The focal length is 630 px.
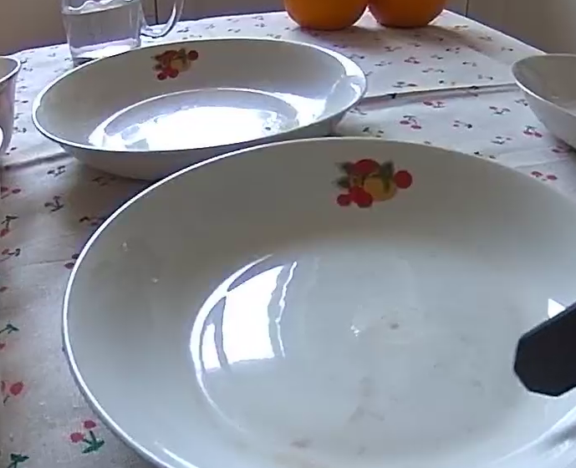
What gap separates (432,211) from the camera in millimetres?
245

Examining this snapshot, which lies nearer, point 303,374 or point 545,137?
point 303,374

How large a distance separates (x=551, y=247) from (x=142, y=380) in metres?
0.147

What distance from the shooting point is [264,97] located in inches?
15.21

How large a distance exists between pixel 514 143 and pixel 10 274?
10.81 inches

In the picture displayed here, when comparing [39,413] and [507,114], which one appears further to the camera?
[507,114]

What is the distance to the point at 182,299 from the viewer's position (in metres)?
0.206

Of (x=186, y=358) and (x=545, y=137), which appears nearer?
(x=186, y=358)

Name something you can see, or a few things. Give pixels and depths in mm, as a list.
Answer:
- cherry-print tablecloth (427, 105): 393 mm

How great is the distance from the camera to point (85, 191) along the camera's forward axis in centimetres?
29.9

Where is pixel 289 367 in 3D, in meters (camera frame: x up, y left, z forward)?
(-0.040, 0.000, 0.184)

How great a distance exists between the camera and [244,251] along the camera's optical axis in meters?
0.231

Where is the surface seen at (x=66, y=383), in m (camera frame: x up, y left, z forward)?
(-0.046, 0.072, 0.188)

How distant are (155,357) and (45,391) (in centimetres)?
4.1

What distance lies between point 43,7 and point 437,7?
0.858 meters

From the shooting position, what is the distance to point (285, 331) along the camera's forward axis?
0.198 metres

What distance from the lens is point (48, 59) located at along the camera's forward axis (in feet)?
1.719

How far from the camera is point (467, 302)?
0.682 feet
